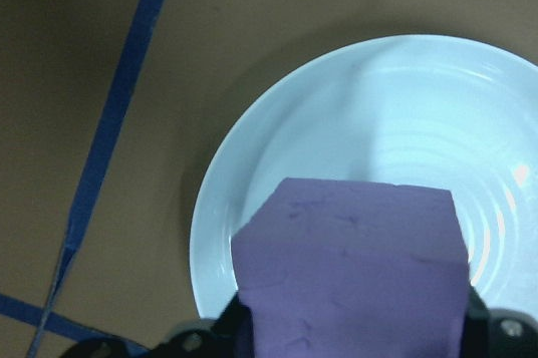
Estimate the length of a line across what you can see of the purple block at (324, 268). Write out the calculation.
True size ≈ 5.8 cm
Endpoints: (234, 268), (468, 268)
Size in pixels = 468 - 234 = 234 px
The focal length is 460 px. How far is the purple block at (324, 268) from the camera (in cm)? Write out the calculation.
Distance from the camera = focal length · true size / size in pixels = 460 · 5.8 / 234 = 11.4 cm
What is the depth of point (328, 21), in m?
0.20
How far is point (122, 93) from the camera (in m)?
0.21
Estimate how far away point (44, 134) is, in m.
0.21
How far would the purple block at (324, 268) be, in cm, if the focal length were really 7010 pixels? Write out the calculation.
Distance from the camera = focal length · true size / size in pixels = 7010 · 5.8 / 234 = 173.8 cm
